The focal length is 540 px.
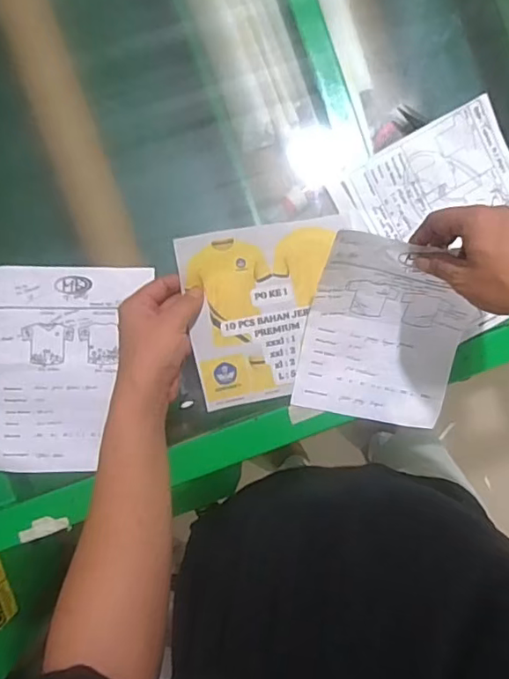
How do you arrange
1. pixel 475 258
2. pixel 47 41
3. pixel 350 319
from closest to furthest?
pixel 475 258, pixel 350 319, pixel 47 41

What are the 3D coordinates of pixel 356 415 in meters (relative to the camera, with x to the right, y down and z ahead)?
(0.109, 0.081, 0.565)

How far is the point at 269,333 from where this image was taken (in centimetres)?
57.1

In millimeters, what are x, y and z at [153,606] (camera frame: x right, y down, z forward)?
(-77, 206, 412)

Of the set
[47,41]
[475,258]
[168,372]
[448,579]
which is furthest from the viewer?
[47,41]

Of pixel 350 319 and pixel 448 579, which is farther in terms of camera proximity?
pixel 350 319

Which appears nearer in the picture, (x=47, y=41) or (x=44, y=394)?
(x=44, y=394)

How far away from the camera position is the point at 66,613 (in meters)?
0.391

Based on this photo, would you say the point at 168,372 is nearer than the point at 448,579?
No

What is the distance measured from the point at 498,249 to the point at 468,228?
0.108 ft

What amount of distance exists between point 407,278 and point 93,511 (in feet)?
1.138

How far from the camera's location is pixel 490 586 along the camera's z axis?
0.965ft

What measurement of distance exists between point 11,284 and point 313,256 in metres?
0.306

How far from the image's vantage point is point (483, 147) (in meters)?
0.561

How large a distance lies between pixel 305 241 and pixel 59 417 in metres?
0.309

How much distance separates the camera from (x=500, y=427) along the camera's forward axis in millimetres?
1355

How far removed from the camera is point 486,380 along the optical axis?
1.357 meters

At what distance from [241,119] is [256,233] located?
427mm

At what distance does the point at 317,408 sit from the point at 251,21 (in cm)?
66.1

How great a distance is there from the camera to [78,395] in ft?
1.857

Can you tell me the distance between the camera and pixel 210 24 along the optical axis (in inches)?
36.11

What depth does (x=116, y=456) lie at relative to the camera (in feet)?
1.493

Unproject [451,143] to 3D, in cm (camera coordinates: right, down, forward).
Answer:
(20.5, -20.1, 56.5)
